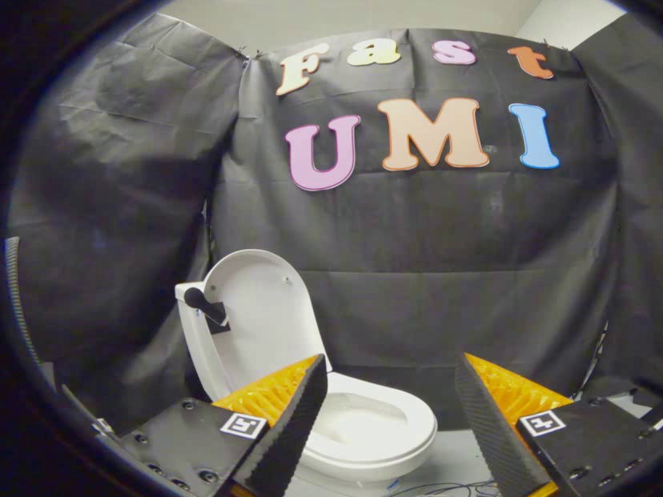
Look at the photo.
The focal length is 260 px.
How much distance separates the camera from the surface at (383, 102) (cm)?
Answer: Around 75.8 cm.
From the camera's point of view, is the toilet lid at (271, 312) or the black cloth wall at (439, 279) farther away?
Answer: The black cloth wall is the more distant one.
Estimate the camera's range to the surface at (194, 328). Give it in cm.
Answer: 48.0 cm.
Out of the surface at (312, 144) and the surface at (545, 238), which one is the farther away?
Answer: Looks like the surface at (312, 144).
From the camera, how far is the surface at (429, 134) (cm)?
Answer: That's 71.4 cm.
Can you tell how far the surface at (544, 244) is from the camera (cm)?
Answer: 63.0 cm, roughly.
